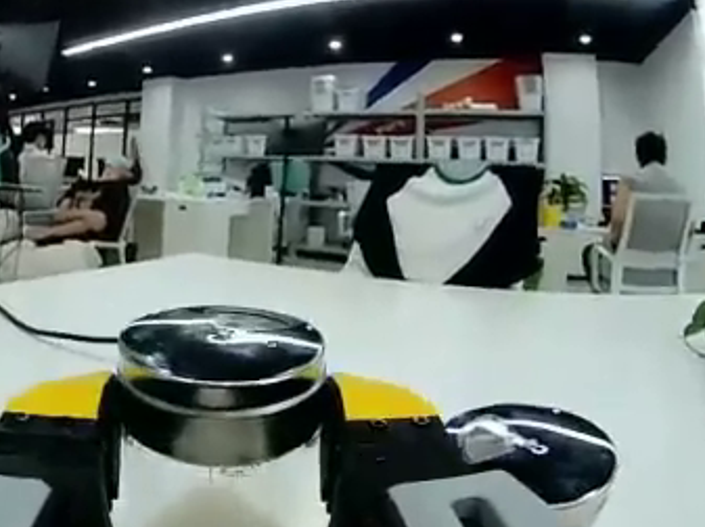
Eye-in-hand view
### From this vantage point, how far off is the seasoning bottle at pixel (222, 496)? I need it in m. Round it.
0.23

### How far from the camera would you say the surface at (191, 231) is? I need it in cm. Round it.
325

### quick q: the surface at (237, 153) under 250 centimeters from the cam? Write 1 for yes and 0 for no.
0

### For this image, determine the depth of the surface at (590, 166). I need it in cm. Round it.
418

